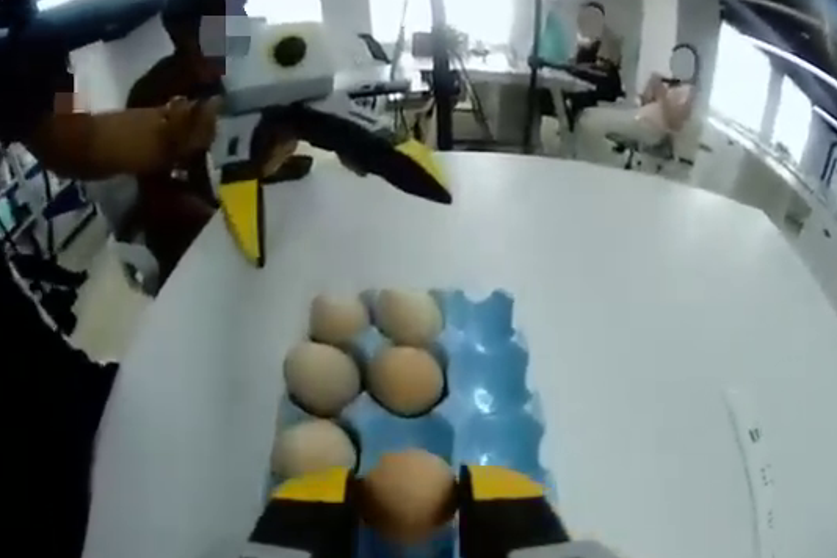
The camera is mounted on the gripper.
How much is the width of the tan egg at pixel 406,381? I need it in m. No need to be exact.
Around 0.04 metres across.
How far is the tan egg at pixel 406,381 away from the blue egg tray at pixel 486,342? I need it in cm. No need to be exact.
The distance is about 7 centimetres.
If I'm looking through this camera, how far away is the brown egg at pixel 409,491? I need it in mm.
I'd say 94 millimetres.
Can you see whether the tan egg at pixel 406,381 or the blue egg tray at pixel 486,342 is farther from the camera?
The more distant is the blue egg tray.
